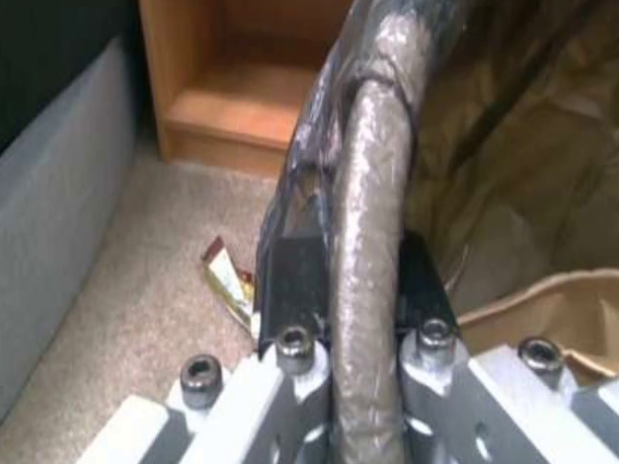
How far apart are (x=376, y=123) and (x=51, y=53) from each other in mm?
572

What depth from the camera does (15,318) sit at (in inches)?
21.12

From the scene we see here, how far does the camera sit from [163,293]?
67.2cm

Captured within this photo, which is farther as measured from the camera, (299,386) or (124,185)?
(124,185)

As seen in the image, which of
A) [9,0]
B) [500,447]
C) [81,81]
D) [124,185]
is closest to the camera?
[500,447]

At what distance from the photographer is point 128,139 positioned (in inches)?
30.61

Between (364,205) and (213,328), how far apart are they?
0.56 m

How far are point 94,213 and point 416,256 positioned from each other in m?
0.65

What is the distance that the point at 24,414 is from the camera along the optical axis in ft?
1.81

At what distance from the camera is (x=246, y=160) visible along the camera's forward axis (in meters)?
0.82

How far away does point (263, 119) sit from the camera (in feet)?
2.68

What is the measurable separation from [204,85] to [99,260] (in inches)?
12.20

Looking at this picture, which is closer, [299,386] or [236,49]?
[299,386]

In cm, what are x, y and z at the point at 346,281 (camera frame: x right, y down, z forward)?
(0.8, 0.8, 10.7)

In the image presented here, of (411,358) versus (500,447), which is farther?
(411,358)

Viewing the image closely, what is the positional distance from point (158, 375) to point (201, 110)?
1.223 feet

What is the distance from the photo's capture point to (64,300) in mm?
630

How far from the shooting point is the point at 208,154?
2.752 ft

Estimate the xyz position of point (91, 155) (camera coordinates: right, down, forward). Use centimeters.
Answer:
(-30.6, -8.1, 66.3)

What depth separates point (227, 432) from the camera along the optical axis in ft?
0.26

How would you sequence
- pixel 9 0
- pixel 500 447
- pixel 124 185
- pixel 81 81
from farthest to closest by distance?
pixel 124 185 → pixel 81 81 → pixel 9 0 → pixel 500 447

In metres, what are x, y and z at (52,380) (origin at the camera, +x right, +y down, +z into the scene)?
(-0.312, 0.135, 0.581)
